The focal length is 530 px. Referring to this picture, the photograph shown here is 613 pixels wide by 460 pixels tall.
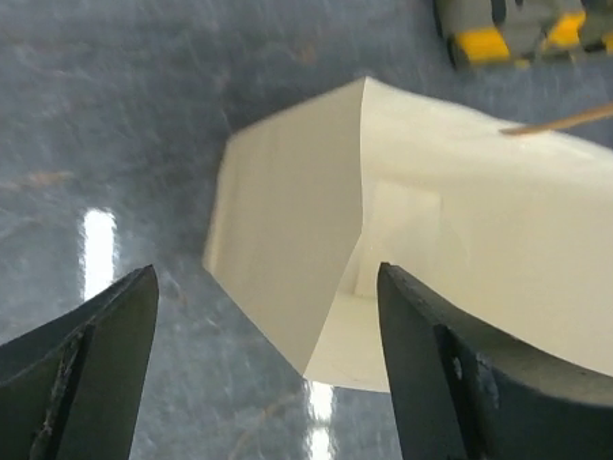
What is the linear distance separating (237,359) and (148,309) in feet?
1.113

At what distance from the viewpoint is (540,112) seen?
1.759ft

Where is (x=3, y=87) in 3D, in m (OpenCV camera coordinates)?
(-0.234, -0.110, 0.391)

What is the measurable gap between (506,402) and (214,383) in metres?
0.417

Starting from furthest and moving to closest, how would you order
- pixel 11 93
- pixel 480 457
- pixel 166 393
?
pixel 166 393 > pixel 11 93 > pixel 480 457

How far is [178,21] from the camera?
42.6cm

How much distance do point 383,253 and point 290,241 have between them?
0.864 ft

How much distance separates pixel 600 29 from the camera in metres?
0.505

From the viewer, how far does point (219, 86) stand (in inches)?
17.34

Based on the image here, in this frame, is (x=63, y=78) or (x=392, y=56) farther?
(x=392, y=56)

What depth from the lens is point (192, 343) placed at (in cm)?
45.1

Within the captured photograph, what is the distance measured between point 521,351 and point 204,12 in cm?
41.3

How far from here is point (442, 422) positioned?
0.097 m

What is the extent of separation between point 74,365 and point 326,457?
453 millimetres

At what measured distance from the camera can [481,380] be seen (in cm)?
8.0

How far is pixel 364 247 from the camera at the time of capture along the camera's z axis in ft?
1.605

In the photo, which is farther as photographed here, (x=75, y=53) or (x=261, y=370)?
(x=261, y=370)

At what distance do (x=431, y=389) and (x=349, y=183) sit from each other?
0.350 feet

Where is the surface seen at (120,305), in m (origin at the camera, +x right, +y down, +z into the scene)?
(-0.040, 0.016, 0.112)

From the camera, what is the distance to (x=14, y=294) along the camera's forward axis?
0.406 metres

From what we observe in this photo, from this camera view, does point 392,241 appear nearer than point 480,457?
No

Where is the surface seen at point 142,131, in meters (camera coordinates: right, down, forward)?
(-0.134, -0.080, 0.425)

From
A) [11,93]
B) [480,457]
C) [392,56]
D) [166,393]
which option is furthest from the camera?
[392,56]
